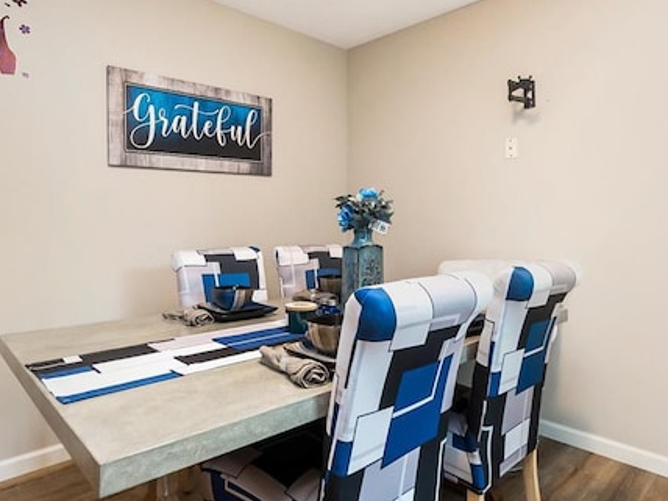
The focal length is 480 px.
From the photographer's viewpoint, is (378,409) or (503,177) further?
(503,177)

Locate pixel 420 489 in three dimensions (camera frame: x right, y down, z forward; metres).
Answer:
(0.21, 0.58, 1.20)

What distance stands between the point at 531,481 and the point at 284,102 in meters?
2.51

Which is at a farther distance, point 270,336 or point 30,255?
point 30,255

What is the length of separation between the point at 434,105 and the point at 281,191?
3.69 feet

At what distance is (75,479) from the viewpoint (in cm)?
217

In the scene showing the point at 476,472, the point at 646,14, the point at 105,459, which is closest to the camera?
the point at 105,459

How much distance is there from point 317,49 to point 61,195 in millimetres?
1948

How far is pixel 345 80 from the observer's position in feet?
11.5

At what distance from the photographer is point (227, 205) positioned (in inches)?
113

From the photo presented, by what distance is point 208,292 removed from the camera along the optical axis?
2.07 metres

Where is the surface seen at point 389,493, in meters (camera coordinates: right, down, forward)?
(0.13, 0.54, 1.10)

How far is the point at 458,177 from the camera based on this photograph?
9.35 ft

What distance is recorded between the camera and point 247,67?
2.91 metres

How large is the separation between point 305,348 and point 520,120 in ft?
6.10

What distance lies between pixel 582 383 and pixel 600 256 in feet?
2.08

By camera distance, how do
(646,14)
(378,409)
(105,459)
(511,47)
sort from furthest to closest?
(511,47)
(646,14)
(378,409)
(105,459)

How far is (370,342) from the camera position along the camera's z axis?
0.91 metres

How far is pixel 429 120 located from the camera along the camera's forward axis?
2.97 metres

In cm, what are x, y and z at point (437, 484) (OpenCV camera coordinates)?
(27, 60, 126)

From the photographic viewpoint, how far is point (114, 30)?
236 centimetres

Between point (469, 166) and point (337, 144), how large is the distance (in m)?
1.08
